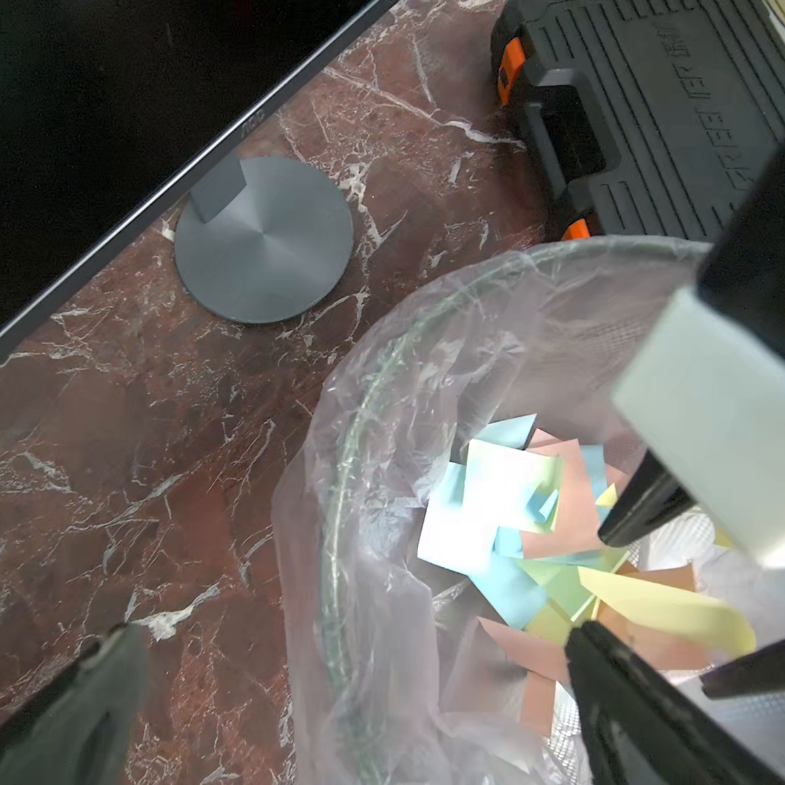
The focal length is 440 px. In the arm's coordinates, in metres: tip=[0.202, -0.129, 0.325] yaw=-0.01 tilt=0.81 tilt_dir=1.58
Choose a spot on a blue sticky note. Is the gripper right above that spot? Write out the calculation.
Blue sticky note: at (511, 590)
Spot straight below the gripper: (358, 610)
Gap right in the picture ≈ 0.104 m
Gap up in the picture ≈ -0.004 m
Picture right, in the arm's axes = (cos(yaw), sin(yaw)) = (cos(-0.01), sin(-0.01)) = (1.000, -0.010)
Picture up, in the arm's axes = (-sin(yaw), cos(yaw)) = (0.010, 1.000)
Move = gap right * picture right + gap up * picture up = 0.104 * (1.000, -0.010) + (-0.004) * (0.010, 1.000) = (0.104, -0.005) m
New position = tip + move = (0.202, -0.129) + (0.104, -0.005) = (0.306, -0.134) m
Distance to move = sqrt(0.104^2 + (-0.005)^2) = 0.104 m
Lined up (within 0.02 m)? 0.104 >= 0.02, so no
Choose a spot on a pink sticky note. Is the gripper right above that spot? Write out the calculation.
Pink sticky note: at (528, 649)
Spot straight below the gripper: (358, 610)
Gap right in the picture ≈ 0.113 m
Gap up in the picture ≈ -0.040 m
Picture right, in the arm's axes = (cos(yaw), sin(yaw)) = (cos(-0.01), sin(-0.01)) = (1.000, -0.010)
Picture up, in the arm's axes = (-sin(yaw), cos(yaw)) = (0.010, 1.000)
Move = gap right * picture right + gap up * picture up = 0.113 * (1.000, -0.010) + (-0.040) * (0.010, 1.000) = (0.113, -0.041) m
New position = tip + move = (0.202, -0.129) + (0.113, -0.041) = (0.315, -0.170) m
Distance to move = sqrt(0.113^2 + (-0.041)^2) = 0.120 m
Lined up (within 0.02 m)? 0.120 >= 0.02, so no
